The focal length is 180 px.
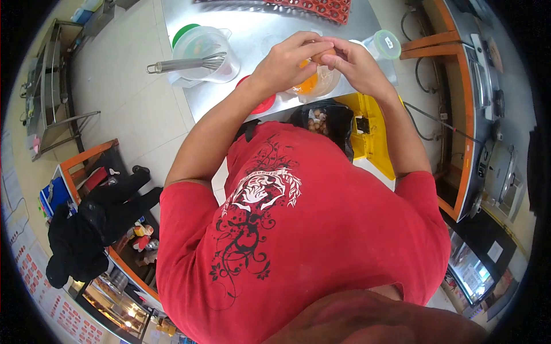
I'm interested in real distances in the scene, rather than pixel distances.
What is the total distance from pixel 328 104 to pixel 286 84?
0.61 meters

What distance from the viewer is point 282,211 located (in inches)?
8.15

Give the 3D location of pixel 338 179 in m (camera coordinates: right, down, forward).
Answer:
(0.105, 0.014, 0.262)

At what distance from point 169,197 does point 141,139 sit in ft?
5.21

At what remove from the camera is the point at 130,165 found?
1.46m

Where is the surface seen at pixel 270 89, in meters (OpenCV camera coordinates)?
(-0.002, -0.135, 0.275)

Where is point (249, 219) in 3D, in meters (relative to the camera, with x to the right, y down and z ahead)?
(-0.026, 0.057, 0.201)

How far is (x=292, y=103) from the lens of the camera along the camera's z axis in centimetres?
57.1

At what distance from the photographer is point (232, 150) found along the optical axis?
568 mm

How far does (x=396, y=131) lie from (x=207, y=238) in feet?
1.25

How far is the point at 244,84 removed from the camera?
0.28 meters

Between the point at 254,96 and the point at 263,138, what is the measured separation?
0.14 metres

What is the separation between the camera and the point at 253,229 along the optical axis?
191 mm

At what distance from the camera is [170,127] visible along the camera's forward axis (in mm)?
1596

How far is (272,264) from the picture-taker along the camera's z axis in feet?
0.53

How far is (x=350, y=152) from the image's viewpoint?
0.92 metres
